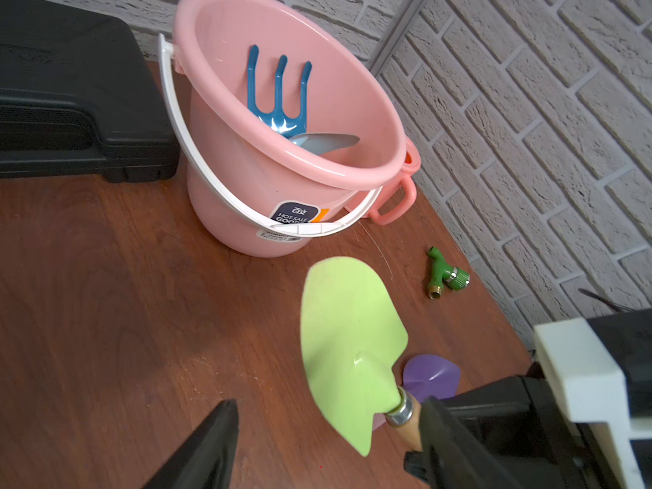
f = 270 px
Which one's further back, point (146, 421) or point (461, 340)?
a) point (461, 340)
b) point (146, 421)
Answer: a)
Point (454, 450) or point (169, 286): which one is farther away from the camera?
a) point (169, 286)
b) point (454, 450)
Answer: a)
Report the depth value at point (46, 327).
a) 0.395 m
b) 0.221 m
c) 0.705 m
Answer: b)
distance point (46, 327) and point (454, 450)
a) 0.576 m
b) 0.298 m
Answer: b)
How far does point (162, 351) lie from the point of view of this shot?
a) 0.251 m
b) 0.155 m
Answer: a)
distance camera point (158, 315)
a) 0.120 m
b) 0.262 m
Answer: b)
